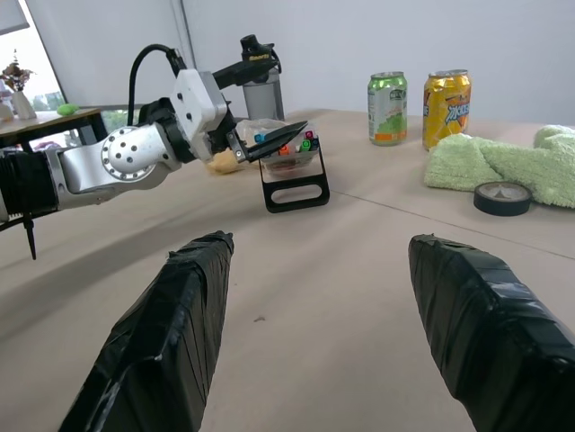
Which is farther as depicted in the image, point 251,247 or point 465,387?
point 251,247

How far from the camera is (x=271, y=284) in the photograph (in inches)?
11.70

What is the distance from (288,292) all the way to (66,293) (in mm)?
212

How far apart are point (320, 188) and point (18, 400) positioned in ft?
1.110

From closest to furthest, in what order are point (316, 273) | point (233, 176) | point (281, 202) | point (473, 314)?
1. point (473, 314)
2. point (316, 273)
3. point (281, 202)
4. point (233, 176)

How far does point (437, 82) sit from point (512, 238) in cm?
26.2

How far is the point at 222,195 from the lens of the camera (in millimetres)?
489

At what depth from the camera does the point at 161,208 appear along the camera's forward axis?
479 mm

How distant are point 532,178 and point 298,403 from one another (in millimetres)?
315

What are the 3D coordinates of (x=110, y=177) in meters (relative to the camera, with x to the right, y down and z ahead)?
(-0.166, -0.036, 0.340)

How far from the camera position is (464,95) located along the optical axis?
0.475m

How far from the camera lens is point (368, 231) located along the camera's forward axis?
352 mm

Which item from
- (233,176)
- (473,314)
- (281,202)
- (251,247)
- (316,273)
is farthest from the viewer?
(233,176)

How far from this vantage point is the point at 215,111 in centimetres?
29.7

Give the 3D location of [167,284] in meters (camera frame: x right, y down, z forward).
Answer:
(-0.022, 0.013, 0.067)

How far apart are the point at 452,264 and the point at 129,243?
0.388m

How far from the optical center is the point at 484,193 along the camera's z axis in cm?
35.7

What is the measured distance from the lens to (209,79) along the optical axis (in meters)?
0.307

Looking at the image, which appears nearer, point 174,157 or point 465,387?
point 465,387

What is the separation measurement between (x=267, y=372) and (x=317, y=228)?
0.586ft

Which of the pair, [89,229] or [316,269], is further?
[89,229]

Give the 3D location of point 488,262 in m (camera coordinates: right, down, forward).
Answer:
(0.042, 0.010, 0.073)

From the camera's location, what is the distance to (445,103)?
47.9cm
